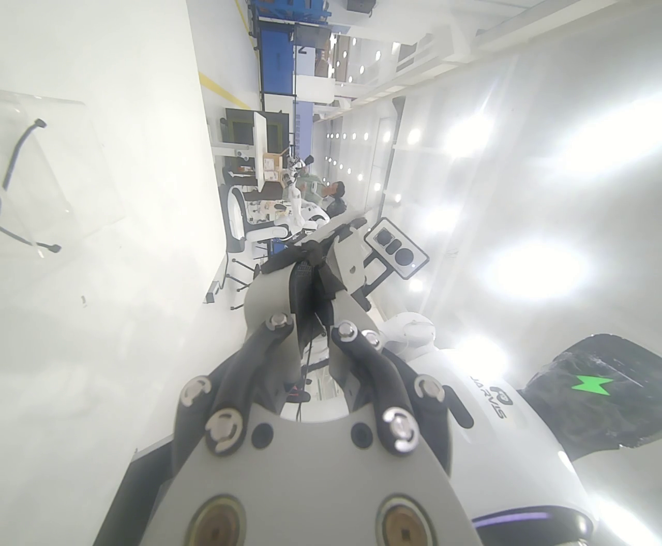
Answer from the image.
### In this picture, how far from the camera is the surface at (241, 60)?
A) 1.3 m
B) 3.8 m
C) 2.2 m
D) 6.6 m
B)

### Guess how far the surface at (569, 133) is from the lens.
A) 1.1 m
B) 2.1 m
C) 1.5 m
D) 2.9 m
D)

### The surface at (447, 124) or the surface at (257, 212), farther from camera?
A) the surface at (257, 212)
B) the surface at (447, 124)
B)

